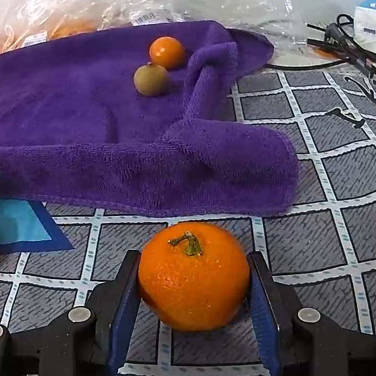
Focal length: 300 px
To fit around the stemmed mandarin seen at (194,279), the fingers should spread 3.9 cm.
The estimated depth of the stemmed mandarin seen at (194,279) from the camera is 9.2 cm.
